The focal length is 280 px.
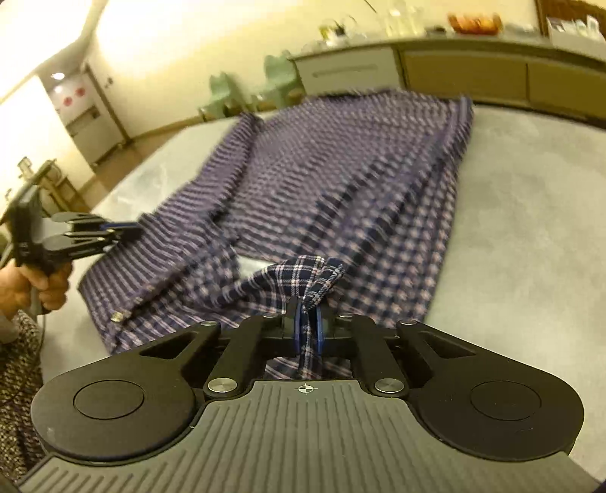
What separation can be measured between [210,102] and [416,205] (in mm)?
2463

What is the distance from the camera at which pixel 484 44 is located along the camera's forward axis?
0.735 metres

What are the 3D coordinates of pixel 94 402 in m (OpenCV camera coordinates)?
(-0.048, 0.035, 0.042)

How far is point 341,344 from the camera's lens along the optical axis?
3.31 inches

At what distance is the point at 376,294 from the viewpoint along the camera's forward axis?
17.8 centimetres

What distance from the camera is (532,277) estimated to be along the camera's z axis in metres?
0.150

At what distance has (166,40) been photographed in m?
2.053

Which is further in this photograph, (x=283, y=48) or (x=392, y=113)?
(x=283, y=48)

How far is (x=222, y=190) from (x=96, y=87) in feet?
18.438

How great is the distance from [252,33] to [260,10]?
0.721 ft

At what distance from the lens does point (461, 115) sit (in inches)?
10.45

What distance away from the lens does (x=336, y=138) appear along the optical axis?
1.051 ft

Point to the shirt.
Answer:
[341,182]

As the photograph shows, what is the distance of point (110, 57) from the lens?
2.705 meters

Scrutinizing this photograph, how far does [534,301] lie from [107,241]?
1.424 feet

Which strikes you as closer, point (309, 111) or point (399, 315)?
point (399, 315)

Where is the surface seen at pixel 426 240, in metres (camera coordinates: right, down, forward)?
(0.085, -0.003, 0.194)

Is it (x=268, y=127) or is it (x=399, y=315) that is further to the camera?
(x=268, y=127)
